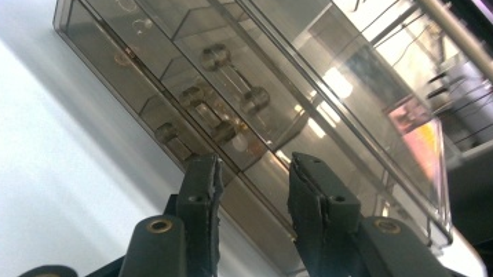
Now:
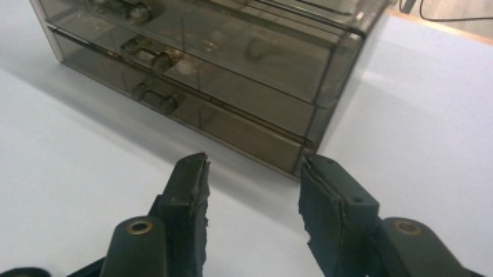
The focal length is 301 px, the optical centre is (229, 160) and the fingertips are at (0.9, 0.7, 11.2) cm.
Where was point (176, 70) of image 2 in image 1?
[232, 145]
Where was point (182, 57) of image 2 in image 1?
[241, 129]
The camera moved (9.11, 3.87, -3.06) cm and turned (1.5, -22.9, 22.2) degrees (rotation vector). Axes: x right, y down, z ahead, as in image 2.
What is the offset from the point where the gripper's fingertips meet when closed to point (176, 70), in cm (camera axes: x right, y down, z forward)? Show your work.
Match in image 1: (232, 145)
Lens distortion: small
Without the rotation = (232, 145) rotated by (-1.5, 22.9, -22.2) degrees = (351, 127)
Parallax in x = 351 - 176 = 175 px
Pixels from centre = 351 - 229 = 122 px
Depth = (focal length * move right - pixels from centre * move ahead) / parallax = (301 * 9.11 - 122 * (-3.06)) / 175 = (2742.11 - (-373.32)) / 175 = 3115.43 / 175 = 17.8 cm
Right of the camera = (x - centre x) * depth / focal length = (176 - 229) * 17.8 / 301 = -3.1 cm
Down from the camera = (y - centre y) * depth / focal length = (70 - 160) * 17.8 / 301 = -5.3 cm
Offset = (right, down, depth) - fingertips = (-3.1, -5.3, 17.8) - (0.9, 0.7, 11.2) = (-4.0, -6.0, 6.6) cm
Between the fingers? no
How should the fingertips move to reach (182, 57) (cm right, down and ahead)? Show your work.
Match in image 1: (241, 129)
Lens distortion: small
Without the rotation = (241, 129) rotated by (-1.5, 22.9, -22.2) degrees = (354, 107)
Parallax in x = 354 - 182 = 172 px
Pixels from centre = 354 - 229 = 125 px
Depth = (focal length * move right - pixels from centre * move ahead) / parallax = (301 * 9.11 - 125 * (-3.06)) / 172 = (2742.11 - (-382.5)) / 172 = 3124.61 / 172 = 18.2 cm
Right of the camera = (x - centre x) * depth / focal length = (182 - 229) * 18.2 / 301 = -2.8 cm
Down from the camera = (y - centre y) * depth / focal length = (57 - 160) * 18.2 / 301 = -6.2 cm
Offset = (right, down, depth) - fingertips = (-2.8, -6.2, 18.2) - (0.9, 0.7, 11.2) = (-3.7, -6.9, 7.0) cm
Between the fingers? no
